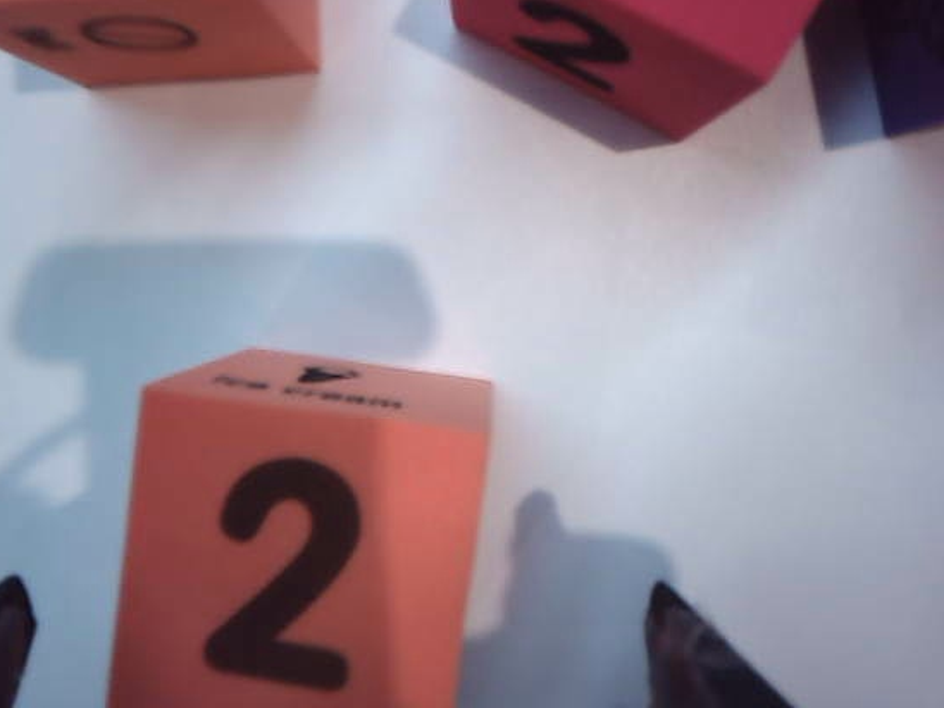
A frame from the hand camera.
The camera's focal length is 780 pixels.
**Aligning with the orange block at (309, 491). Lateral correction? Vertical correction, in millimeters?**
Left by 5 mm, up by 3 mm.

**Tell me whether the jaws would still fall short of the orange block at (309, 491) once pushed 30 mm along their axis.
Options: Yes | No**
No

